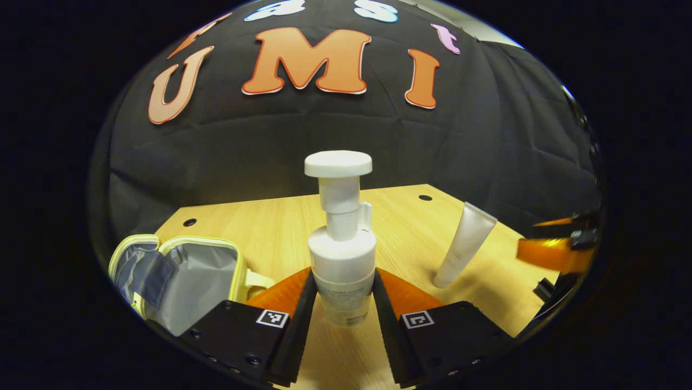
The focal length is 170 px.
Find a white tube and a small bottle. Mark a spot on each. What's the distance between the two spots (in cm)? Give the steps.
White tube: at (477, 222), depth ≈ 18.3 cm
Small bottle: at (342, 242), depth ≈ 10.0 cm
Difference across the image ≈ 18.1 cm
Depth difference = 18.3 - 10.0 = 8.3 cm
Total distance = √(difference across the image² + depth difference²) = √(18.1² + 8.3²) = 19.9 cm
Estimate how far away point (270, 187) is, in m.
0.574
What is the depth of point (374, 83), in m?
0.458
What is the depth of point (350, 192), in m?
0.088
